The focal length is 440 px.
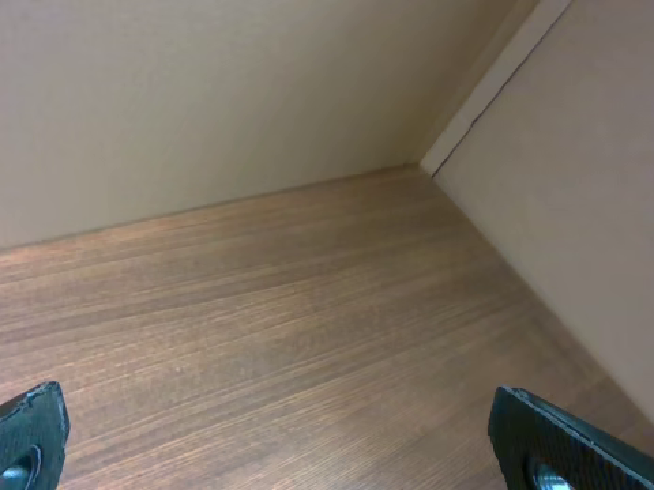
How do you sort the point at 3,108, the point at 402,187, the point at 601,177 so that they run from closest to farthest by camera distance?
1. the point at 3,108
2. the point at 601,177
3. the point at 402,187

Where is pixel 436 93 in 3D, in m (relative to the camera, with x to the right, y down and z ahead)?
(0.146, -0.205, 0.607)

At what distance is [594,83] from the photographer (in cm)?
54.9

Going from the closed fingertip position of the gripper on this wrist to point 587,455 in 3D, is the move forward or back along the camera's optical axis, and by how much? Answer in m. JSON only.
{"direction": "back", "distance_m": 0.024}

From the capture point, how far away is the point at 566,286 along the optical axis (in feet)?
2.03

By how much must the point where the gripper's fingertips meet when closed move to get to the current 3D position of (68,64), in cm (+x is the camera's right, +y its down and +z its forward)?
(-17.9, -16.6, 20.9)

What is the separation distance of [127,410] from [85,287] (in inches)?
5.22

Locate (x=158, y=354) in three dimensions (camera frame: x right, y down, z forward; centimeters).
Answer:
(-15.9, 10.3, 40.5)

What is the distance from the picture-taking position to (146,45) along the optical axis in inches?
12.91

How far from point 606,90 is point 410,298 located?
1.097ft

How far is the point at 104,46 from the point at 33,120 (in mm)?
82

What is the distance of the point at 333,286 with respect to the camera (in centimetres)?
52.5

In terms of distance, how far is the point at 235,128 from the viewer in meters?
0.46

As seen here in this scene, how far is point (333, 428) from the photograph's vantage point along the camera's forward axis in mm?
418

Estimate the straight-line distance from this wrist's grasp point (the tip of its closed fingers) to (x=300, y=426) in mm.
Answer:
341

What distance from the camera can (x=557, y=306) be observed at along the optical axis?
0.62 meters

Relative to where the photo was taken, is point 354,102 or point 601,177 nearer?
point 354,102

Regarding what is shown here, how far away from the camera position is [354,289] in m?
0.53

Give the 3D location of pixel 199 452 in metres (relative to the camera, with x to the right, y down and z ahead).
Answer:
(-0.108, 0.176, 0.365)

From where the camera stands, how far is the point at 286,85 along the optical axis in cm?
44.4

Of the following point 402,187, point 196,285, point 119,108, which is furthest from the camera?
point 402,187

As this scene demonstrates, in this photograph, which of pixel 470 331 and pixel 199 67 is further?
pixel 470 331

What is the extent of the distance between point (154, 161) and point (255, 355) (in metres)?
0.22

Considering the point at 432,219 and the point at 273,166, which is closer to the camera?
the point at 273,166

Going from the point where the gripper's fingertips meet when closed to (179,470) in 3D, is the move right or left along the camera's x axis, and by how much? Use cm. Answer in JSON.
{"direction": "left", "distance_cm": 11.3}

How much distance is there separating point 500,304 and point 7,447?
0.60 metres

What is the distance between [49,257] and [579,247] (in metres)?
0.63
